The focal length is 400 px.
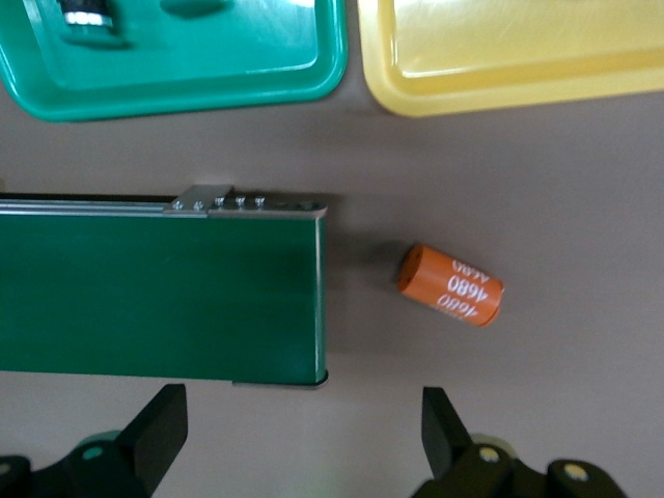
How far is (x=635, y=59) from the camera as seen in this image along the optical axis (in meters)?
0.274

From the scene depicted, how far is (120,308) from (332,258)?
179mm

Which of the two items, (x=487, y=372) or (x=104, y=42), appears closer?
(x=104, y=42)

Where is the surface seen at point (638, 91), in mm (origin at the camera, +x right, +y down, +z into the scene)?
(206, -108, 269)

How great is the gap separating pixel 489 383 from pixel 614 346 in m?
0.125

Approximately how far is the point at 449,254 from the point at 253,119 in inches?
7.96

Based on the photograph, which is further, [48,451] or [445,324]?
[48,451]

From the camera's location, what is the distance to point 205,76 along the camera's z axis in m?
0.303

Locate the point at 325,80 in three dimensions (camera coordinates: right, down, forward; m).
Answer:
(-0.007, -0.120, 0.281)

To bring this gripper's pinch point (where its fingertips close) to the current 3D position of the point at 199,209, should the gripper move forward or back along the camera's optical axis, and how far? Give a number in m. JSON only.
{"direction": "forward", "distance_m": 0.121}

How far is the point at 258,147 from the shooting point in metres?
0.326

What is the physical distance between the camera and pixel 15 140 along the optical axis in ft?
1.101

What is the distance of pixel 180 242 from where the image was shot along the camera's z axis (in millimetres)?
289

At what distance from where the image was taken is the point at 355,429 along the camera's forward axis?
1.510 ft

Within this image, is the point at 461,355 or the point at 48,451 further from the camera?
the point at 48,451

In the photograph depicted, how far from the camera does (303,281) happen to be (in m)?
0.301

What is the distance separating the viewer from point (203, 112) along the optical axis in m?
0.316

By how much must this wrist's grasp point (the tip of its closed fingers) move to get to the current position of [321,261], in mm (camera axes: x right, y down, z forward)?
(1, -51, 134)

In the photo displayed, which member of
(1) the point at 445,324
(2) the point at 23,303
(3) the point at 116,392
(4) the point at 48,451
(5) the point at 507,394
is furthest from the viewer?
(4) the point at 48,451

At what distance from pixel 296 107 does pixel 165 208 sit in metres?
0.124

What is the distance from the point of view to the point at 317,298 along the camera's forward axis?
1.016 ft

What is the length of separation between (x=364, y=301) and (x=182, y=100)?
0.757 feet

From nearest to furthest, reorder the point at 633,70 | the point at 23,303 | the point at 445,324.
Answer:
1. the point at 633,70
2. the point at 23,303
3. the point at 445,324

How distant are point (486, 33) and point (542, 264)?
0.198m

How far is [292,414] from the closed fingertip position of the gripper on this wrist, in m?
0.321

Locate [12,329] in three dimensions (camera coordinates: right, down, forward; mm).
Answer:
(-268, 66, 331)

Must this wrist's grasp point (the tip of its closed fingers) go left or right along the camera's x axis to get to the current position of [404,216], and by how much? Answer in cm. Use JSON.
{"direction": "right", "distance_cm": 7.0}
